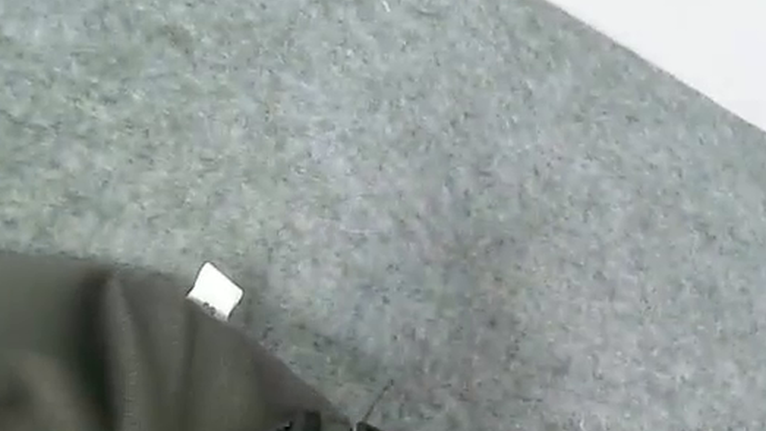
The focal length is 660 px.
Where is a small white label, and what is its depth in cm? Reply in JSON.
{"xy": [217, 292], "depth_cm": 19.2}
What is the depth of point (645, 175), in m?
0.27
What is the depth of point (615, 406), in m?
0.24
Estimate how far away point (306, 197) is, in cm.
20.8
